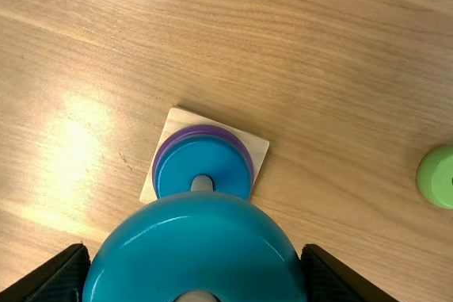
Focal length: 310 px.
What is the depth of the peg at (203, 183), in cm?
20.1
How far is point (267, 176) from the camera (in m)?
0.27
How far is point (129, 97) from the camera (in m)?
0.26
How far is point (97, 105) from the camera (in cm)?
26.2
